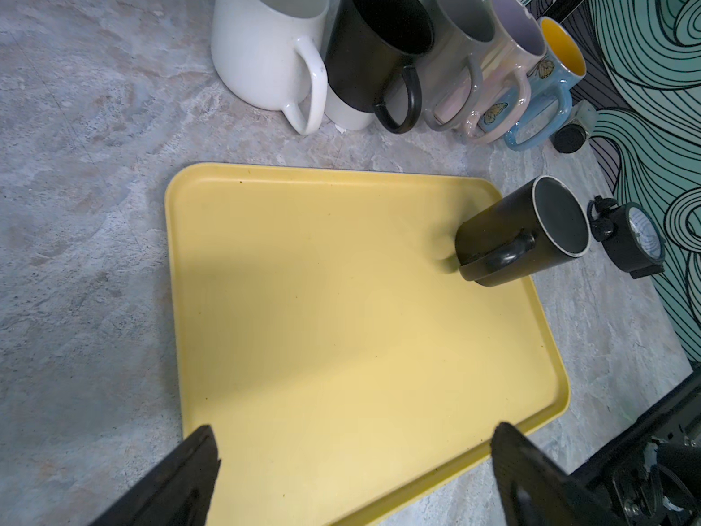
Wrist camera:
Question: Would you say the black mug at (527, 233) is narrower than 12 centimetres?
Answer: Yes.

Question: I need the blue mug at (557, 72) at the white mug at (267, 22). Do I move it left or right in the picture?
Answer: Left.

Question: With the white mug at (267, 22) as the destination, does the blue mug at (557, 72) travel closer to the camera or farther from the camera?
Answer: Closer.

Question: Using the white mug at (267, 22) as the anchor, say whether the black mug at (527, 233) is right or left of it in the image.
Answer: Right.

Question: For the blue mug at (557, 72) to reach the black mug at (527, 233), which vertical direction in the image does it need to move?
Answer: Down.

